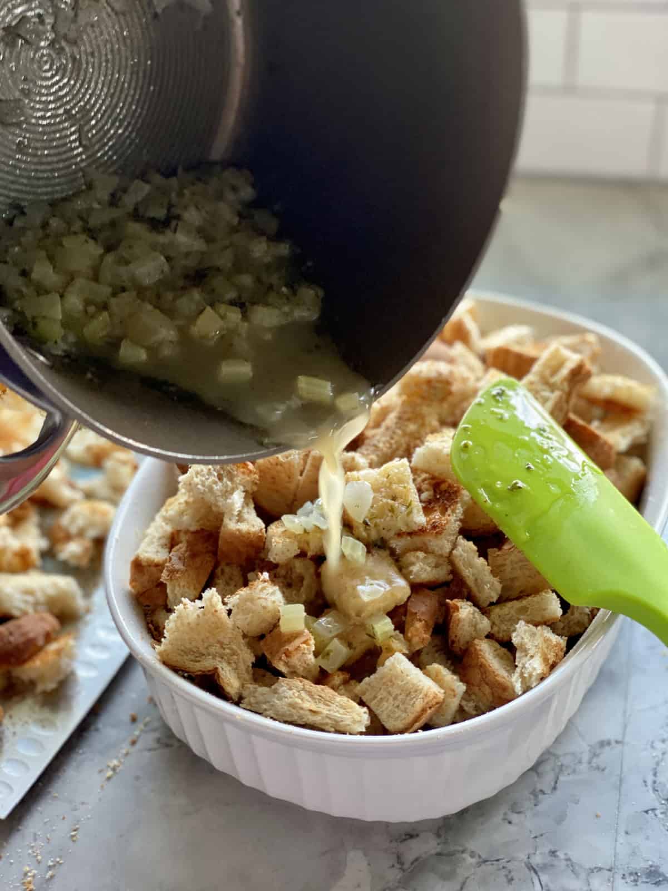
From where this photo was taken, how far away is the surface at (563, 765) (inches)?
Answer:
22.6 inches
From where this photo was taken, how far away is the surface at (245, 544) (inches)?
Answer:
22.0 inches
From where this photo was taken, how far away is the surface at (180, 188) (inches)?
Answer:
21.7 inches
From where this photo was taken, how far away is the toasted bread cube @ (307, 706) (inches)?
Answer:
20.4 inches
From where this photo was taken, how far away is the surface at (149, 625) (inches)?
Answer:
22.2 inches
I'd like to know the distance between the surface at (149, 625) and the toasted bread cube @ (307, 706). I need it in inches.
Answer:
3.0 inches
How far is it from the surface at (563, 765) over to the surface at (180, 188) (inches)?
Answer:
10.0 inches
